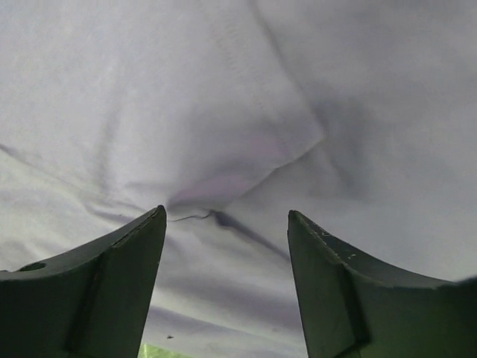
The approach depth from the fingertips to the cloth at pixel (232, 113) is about 4 centimetres.
